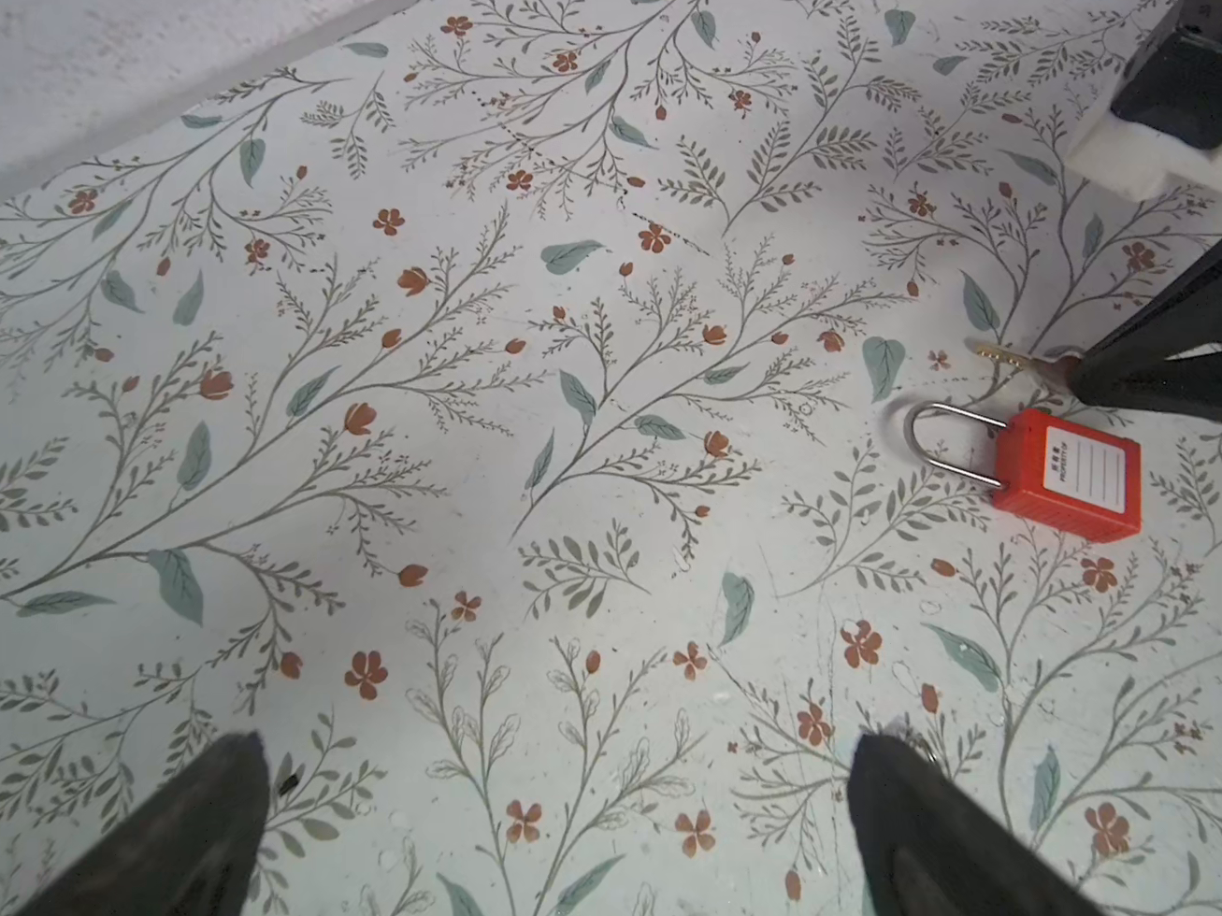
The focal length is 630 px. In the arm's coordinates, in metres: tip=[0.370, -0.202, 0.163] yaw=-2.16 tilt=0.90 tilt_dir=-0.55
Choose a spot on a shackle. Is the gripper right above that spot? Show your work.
Shackle: pixel (920, 437)
Going straight down, the gripper lands at: (569, 740)
Gap right in the picture ≈ 0.160 m
Gap up in the picture ≈ 0.114 m
Picture right, in the arm's axes = (cos(yaw), sin(yaw)) = (cos(-2.16), sin(-2.16)) = (-0.556, -0.831)
Picture up, in the arm's axes = (-sin(yaw), cos(yaw)) = (0.831, -0.556)
Move = gap right × picture right + gap up × picture up = 0.160 × (-0.556, -0.831) + 0.114 × (0.831, -0.556) = (0.006, -0.196) m
Target = tip + move = (0.370, -0.202) + (0.006, -0.196) = (0.376, -0.398) m
Length of the move = √(0.006² + (-0.196)²) = 0.196 m
Lined up (within 0.02 m)? 0.196 ≥ 0.02, so no
